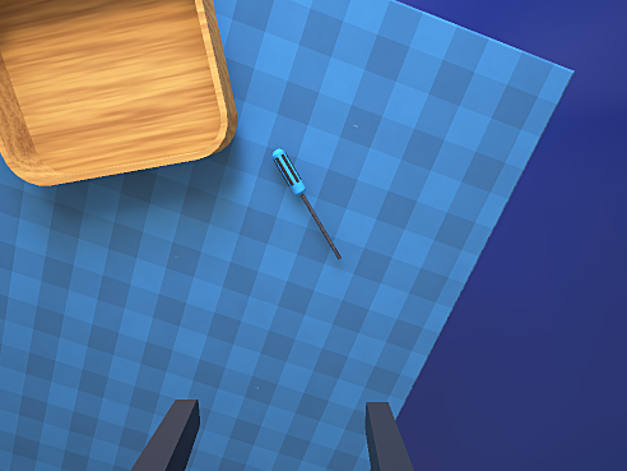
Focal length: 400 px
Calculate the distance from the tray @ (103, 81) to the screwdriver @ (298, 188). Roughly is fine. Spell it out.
Seventeen centimetres.
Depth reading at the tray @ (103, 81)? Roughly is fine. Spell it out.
Thirty-one centimetres.
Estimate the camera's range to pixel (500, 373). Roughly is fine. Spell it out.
One hundred nineteen centimetres.
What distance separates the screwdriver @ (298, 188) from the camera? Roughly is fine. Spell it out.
Thirty-two centimetres.
